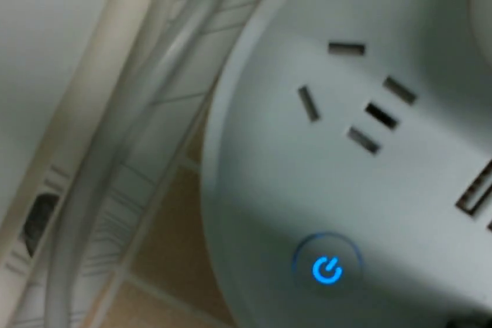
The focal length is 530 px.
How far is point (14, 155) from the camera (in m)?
0.116
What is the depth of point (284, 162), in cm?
11.8
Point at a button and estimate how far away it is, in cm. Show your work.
Position in the image: (326, 263)
Endpoints: (292, 263), (362, 263)
Size in the image = 362 - 292 = 70 px
True size ≈ 1.6 cm
Depth = focal length · true size / size in the image = 530 · 1.6 / 70 = 12.1 cm
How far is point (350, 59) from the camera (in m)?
0.112
